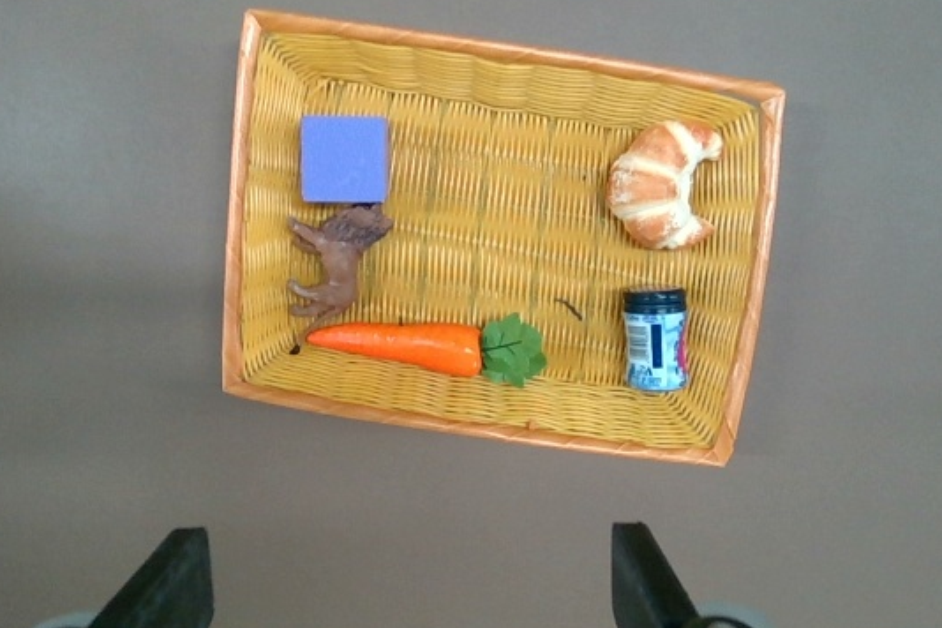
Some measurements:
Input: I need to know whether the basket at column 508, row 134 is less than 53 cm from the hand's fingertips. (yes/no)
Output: yes
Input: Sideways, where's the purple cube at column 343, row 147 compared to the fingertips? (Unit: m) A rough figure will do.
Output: My estimate is 0.07 m to the left.
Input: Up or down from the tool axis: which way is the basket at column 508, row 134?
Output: Move up.
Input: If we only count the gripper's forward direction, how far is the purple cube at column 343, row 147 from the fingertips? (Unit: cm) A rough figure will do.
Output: 33 cm or so.
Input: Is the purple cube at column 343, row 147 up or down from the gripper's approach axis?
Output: Move the gripper up.
